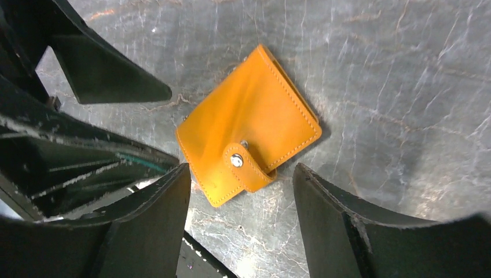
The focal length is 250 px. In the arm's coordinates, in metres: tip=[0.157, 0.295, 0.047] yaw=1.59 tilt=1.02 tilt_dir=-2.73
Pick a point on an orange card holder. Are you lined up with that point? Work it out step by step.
Orange card holder: pixel (251, 125)
Spot straight below the gripper: (258, 165)
Gap right in the picture: about -0.007 m
Gap up in the picture: about 0.027 m
Picture right, in the arm's axes = (cos(yaw), sin(yaw)) = (cos(1.59), sin(1.59)) = (-0.019, 1.000)
Picture up, in the arm's axes = (-sin(yaw), cos(yaw)) = (-1.000, -0.019)
Move = gap right * picture right + gap up * picture up = -0.007 * (-0.019, 1.000) + 0.027 * (-1.000, -0.019) = (-0.027, -0.008) m
Target = tip + move = (0.157, 0.295) + (-0.027, -0.008) = (0.130, 0.287) m
Distance to move = sqrt((-0.027)^2 + (-0.008)^2) = 0.028 m
Lined up (within 0.02 m)? 0.028 >= 0.02, so no
